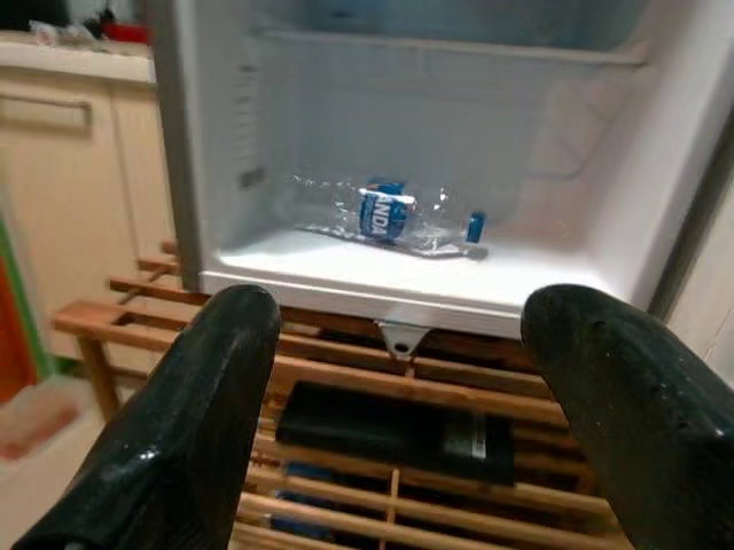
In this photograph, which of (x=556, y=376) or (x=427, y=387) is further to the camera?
(x=427, y=387)

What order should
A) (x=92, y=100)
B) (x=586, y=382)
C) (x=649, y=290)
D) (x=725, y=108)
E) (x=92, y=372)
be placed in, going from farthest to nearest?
1. (x=92, y=100)
2. (x=92, y=372)
3. (x=649, y=290)
4. (x=725, y=108)
5. (x=586, y=382)

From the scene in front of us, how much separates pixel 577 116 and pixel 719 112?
195mm

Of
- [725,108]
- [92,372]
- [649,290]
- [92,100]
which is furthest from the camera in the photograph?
[92,100]

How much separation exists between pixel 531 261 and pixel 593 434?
0.390 metres

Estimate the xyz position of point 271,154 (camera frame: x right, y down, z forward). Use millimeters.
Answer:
(-102, -124, 493)

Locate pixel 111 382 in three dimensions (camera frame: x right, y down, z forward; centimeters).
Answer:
(-24.5, 10.7, 44.4)

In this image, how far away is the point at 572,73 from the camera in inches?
17.92

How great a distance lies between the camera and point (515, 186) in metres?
0.524

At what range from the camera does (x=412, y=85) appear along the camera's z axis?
48.8 cm

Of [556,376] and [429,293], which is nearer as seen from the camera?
[556,376]

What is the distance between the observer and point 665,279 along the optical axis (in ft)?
1.109

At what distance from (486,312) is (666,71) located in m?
0.223

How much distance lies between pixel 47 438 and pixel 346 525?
2.941ft

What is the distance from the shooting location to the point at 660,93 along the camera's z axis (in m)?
0.344

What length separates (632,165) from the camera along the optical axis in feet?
1.226

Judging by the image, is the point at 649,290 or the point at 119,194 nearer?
the point at 649,290

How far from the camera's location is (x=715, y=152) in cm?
29.6

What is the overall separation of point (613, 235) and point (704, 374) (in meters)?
0.371

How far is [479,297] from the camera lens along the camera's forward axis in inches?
15.47

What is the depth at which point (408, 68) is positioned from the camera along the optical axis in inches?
18.89

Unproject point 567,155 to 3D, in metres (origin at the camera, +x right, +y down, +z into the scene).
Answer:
(0.214, -0.124, 0.495)
